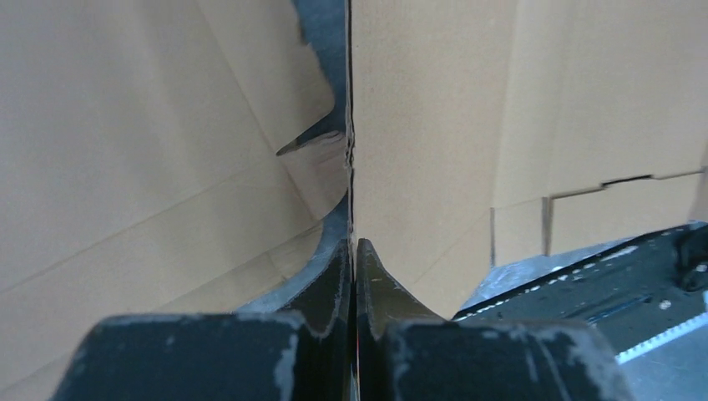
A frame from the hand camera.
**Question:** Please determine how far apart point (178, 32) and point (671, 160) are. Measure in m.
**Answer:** around 0.459m

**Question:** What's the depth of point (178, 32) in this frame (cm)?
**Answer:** around 23.7cm

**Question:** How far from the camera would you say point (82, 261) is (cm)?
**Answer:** around 24.5cm

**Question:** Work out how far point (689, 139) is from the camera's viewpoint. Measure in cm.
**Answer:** around 35.6cm

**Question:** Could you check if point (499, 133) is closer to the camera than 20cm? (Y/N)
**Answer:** N

